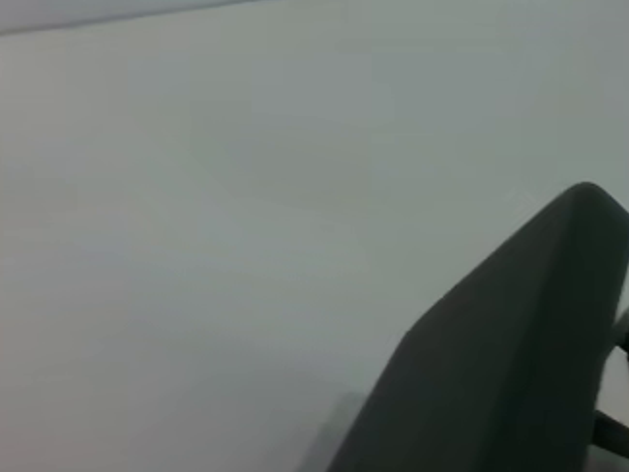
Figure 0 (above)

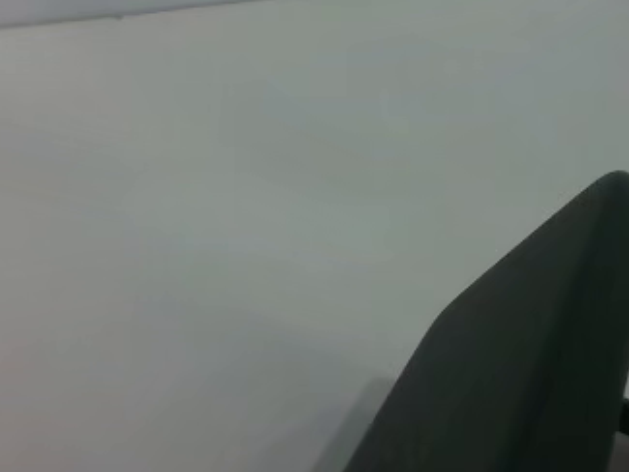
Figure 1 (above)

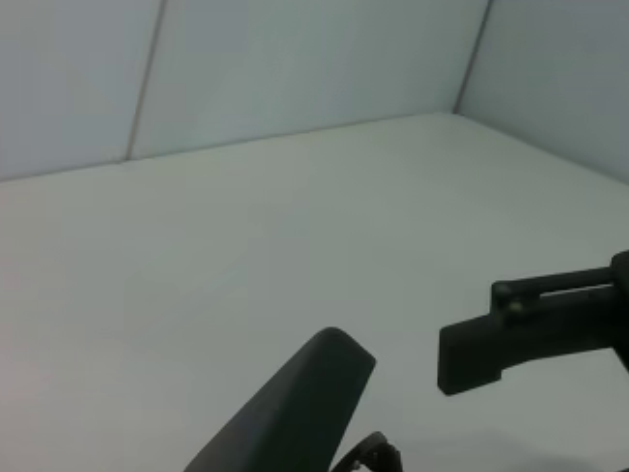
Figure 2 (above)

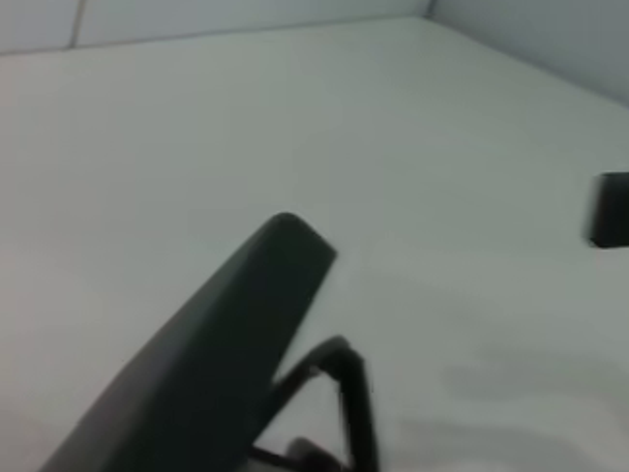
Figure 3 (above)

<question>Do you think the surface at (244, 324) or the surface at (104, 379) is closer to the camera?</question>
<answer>The surface at (244, 324).</answer>
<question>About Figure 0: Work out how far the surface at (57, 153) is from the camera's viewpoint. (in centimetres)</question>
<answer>37.4 cm.</answer>
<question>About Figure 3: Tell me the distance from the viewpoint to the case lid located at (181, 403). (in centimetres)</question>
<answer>18.6 cm.</answer>
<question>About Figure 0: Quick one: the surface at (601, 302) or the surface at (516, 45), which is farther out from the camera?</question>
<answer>The surface at (516, 45).</answer>
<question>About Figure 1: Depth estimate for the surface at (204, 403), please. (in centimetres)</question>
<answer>28.6 cm.</answer>
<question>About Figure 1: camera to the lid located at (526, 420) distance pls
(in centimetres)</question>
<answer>17.4 cm.</answer>
